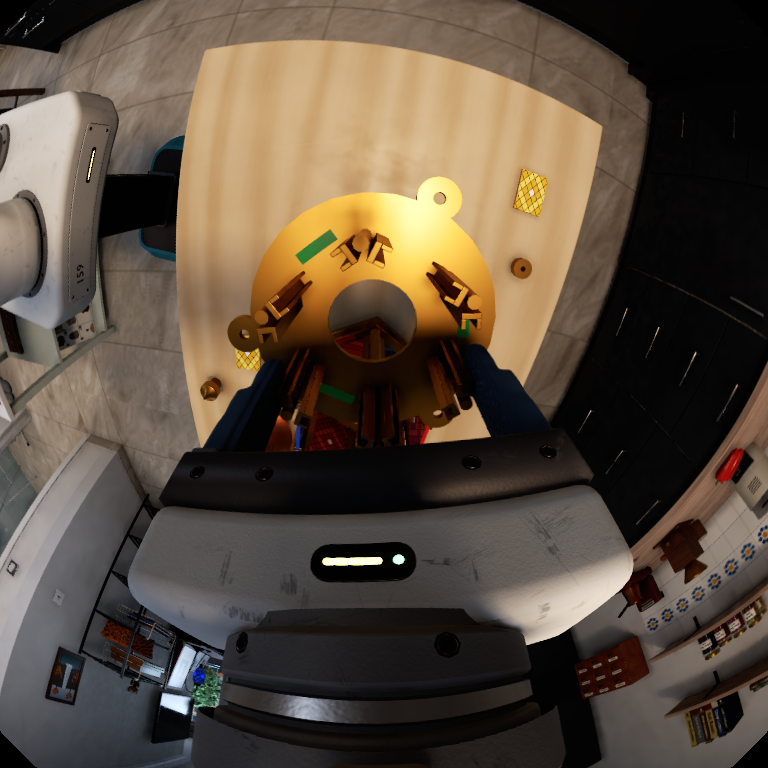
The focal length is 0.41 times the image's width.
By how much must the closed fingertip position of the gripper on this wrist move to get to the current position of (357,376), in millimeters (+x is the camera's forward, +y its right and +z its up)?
(33, -11, -4)

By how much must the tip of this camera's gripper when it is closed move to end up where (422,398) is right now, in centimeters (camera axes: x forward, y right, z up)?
(4.3, 3.1, -1.8)

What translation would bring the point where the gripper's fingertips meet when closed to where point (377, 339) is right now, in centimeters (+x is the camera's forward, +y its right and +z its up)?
(16.7, -0.2, 3.9)

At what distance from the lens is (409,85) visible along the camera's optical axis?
0.732ft

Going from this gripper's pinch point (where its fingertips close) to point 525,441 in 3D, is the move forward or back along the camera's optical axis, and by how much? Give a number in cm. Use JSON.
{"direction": "back", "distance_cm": 8.9}

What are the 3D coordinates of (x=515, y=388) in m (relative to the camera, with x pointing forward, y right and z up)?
(0.118, 0.053, -0.002)

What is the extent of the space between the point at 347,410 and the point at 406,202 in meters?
0.136

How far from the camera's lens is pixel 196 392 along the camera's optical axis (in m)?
0.417

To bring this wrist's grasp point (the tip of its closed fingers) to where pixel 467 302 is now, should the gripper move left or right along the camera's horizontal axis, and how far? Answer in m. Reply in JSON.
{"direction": "right", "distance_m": 0.039}

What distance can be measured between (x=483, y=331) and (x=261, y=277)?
0.135 meters

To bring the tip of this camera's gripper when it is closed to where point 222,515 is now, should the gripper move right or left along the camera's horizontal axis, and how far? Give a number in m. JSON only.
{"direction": "left", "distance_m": 0.031}

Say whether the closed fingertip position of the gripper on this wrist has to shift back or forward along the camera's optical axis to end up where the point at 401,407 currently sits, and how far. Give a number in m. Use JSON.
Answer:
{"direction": "forward", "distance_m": 0.046}

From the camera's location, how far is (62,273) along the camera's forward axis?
23.7 cm

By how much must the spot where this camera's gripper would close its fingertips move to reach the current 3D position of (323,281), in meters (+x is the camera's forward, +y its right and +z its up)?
(0.001, -0.028, 0.048)

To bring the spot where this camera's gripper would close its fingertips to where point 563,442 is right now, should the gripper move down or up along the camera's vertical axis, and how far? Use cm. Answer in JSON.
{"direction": "down", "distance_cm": 2.4}

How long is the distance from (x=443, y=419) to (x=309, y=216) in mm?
156

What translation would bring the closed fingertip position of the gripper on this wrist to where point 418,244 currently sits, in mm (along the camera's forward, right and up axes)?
(-9, 24, 66)

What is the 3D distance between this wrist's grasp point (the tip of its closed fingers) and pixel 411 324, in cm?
22.4

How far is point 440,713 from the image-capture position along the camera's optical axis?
0.023 metres

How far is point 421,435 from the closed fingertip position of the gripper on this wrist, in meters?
0.179
